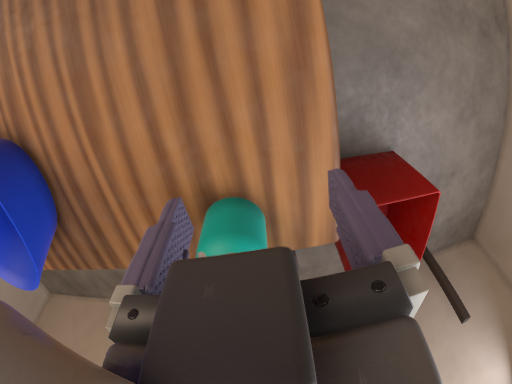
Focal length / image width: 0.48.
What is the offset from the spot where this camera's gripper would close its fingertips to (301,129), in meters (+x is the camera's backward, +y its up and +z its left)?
(-0.166, 0.092, -0.062)

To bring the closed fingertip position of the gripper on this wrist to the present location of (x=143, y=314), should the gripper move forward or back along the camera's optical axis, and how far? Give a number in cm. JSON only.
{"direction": "back", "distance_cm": 9.0}

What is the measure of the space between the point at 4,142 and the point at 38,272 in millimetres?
251

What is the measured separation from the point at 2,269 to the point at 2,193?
0.307 meters

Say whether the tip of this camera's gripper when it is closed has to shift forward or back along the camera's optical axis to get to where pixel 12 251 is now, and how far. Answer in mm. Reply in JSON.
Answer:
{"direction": "forward", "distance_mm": 211}

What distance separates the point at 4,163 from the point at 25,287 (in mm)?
281

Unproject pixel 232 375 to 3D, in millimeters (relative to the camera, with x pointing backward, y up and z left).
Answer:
(-31, -29, 4)

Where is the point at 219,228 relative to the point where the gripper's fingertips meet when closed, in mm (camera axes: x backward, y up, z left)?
(-152, -41, 47)

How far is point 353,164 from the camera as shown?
45.54 inches

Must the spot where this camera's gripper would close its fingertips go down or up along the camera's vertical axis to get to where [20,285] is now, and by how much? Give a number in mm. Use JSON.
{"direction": "down", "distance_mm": 202}

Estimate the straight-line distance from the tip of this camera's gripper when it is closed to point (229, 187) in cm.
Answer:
21.5

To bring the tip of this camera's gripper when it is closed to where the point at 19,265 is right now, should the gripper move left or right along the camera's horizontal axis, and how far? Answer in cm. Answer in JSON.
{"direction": "left", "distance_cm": 55.5}

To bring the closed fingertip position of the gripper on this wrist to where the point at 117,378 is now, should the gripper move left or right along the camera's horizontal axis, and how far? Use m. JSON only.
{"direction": "left", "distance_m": 0.022}

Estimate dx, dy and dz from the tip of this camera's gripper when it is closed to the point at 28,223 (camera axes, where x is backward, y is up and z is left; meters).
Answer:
(-0.113, -0.045, 0.368)

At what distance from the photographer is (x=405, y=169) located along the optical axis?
102.1 centimetres

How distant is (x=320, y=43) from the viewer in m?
0.263

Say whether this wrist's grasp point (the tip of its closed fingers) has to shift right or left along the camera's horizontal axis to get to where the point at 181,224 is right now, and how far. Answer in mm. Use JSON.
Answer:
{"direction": "left", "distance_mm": 47}

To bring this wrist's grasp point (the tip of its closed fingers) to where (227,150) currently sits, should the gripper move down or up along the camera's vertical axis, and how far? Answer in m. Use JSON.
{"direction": "up", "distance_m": 0.065}

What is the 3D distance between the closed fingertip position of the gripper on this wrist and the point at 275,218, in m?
0.248

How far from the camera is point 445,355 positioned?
37.92 inches
